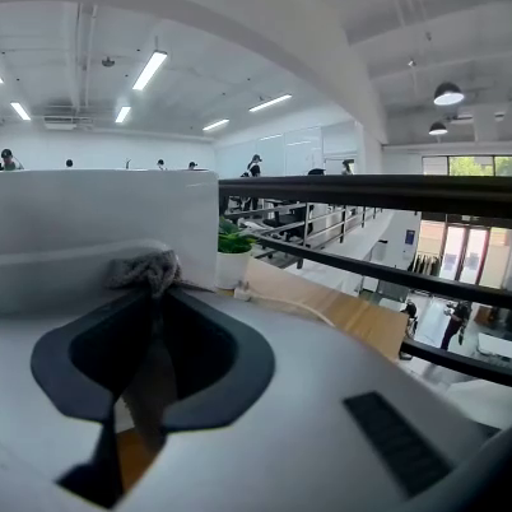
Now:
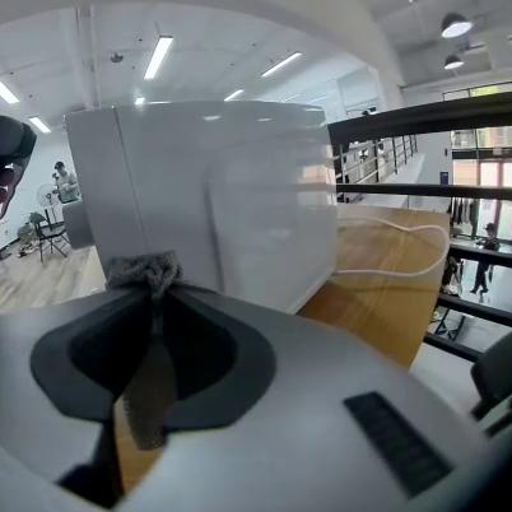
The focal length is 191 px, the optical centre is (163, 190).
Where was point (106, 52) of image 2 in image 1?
[99, 54]
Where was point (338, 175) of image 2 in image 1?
[302, 222]
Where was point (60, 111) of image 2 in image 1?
[44, 102]
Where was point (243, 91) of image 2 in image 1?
[229, 121]
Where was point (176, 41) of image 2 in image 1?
[170, 58]
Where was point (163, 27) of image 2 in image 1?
[161, 42]
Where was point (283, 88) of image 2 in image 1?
[267, 126]
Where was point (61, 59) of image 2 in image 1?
[55, 50]
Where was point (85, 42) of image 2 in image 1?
[82, 40]
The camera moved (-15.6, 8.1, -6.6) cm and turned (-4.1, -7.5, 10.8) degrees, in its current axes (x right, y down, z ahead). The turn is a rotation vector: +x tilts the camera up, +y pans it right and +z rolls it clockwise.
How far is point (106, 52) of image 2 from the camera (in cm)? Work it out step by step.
Match in image 1: (99, 54)
Lens distortion: too large to triangulate
Estimated depth ≈ 317.1 cm
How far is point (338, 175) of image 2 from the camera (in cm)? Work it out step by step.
Match in image 1: (302, 222)
Lens distortion: too large to triangulate
Estimated depth ≈ 153.3 cm
